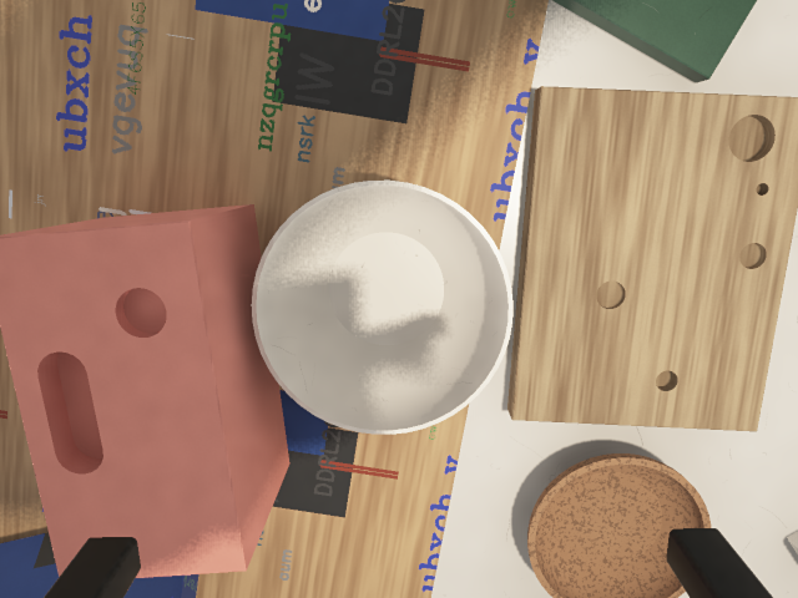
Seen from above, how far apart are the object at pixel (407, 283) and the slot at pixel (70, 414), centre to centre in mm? 105 millimeters
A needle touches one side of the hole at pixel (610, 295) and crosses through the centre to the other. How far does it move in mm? 12 millimeters
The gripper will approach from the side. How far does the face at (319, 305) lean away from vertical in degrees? 49 degrees
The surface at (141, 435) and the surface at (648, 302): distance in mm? 205 millimeters
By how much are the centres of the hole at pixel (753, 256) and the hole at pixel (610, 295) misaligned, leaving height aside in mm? 60 millimeters
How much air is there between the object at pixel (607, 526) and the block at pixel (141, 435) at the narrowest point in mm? 113 millimeters
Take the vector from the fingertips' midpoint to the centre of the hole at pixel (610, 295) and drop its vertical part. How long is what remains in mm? 87 millimeters
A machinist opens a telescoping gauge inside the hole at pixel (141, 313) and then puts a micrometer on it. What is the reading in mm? 16 millimeters
